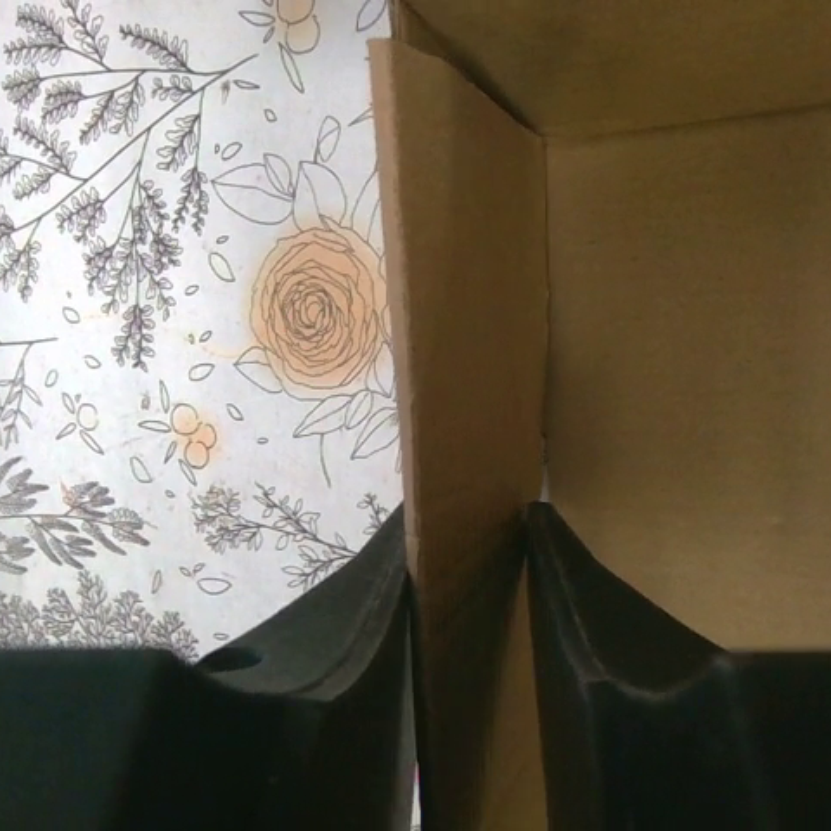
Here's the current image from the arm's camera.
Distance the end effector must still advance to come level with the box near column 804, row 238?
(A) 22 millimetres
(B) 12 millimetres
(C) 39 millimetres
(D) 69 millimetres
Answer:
(C) 39 millimetres
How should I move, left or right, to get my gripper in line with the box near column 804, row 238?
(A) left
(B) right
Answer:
(B) right
